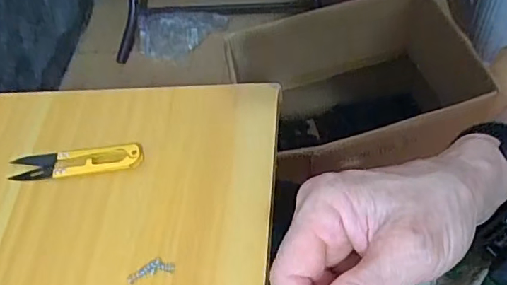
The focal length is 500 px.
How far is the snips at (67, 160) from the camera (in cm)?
39.1
